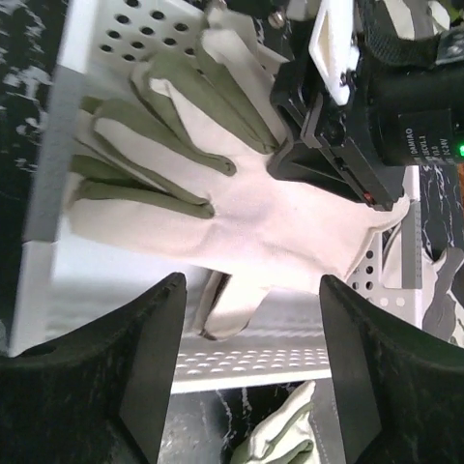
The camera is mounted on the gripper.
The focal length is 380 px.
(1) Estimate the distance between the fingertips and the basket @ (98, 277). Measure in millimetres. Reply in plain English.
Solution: About 135 millimeters from the basket.
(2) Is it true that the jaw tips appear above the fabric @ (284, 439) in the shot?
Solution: Yes.
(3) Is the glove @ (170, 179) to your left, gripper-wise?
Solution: Yes.
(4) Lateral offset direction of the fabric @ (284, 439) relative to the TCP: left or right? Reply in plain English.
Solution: That's right.
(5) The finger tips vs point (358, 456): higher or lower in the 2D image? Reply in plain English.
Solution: In the 2D image, the finger tips appear higher than point (358, 456).
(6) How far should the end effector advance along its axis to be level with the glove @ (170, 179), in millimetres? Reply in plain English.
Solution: 95 millimeters or so.
